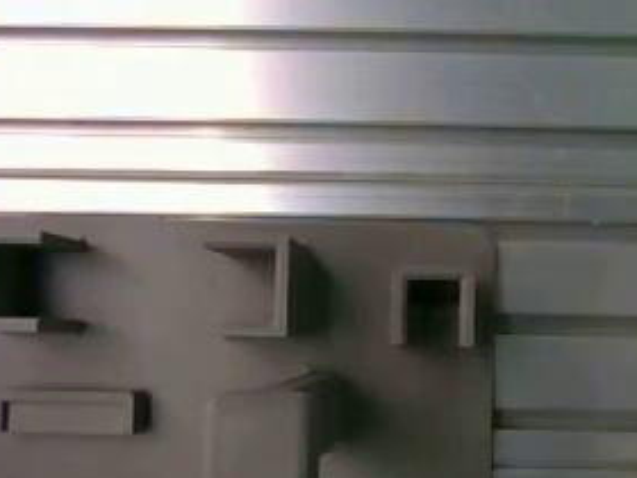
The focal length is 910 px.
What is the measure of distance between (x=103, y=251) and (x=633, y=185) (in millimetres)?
225

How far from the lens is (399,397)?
1.215ft

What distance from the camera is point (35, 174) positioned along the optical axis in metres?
0.410

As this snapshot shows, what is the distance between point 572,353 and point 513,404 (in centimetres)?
3.3

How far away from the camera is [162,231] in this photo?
1.284 feet

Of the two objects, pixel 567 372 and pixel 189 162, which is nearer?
pixel 567 372

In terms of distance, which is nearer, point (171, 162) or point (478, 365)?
point (478, 365)

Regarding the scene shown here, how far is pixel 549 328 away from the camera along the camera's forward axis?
1.222 feet

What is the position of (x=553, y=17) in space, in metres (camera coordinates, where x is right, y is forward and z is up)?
(0.101, 0.383, 0.095)

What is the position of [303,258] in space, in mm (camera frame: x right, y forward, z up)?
(-5, 366, -8)

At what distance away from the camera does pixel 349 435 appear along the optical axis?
37.1 cm

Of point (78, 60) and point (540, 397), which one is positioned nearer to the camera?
point (540, 397)

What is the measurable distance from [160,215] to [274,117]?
64 mm

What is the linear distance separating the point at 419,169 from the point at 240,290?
3.58 inches

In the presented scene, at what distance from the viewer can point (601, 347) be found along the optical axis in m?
0.366

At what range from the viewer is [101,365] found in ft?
1.273

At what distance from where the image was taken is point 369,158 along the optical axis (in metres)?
0.388

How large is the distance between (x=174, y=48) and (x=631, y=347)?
233mm

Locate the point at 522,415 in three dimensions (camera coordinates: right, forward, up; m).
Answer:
(0.086, 0.371, -0.075)

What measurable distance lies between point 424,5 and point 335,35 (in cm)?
4.0

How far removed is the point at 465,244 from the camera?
14.74 inches
